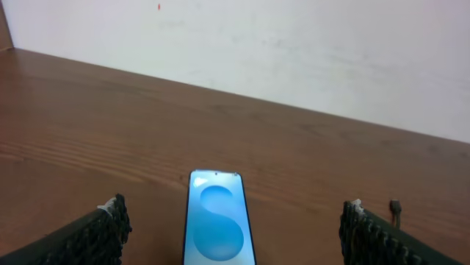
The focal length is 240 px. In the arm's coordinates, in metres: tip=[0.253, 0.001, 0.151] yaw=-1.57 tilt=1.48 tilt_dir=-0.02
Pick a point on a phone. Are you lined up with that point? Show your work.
Phone: at (217, 244)
Where the gripper would land, going straight down: below the picture
Offset right in the picture: about 0.011 m
Offset up in the picture: about 0.092 m
Picture right, in the arm's axes = (cos(yaw), sin(yaw)) = (cos(-1.57), sin(-1.57)) = (0.001, -1.000)
Picture up, in the arm's axes = (-sin(yaw), cos(yaw)) = (1.000, 0.001)
Move = offset right * picture right + offset up * picture up = 0.011 * (0.001, -1.000) + 0.092 * (1.000, 0.001) = (0.092, -0.011) m
New position = tip + move = (0.253, 0.001) + (0.092, -0.011) = (0.345, -0.010) m
Length of the move = sqrt(0.092^2 + (-0.011)^2) = 0.093 m
Lined up (within 0.02 m)? 0.093 >= 0.02, so no
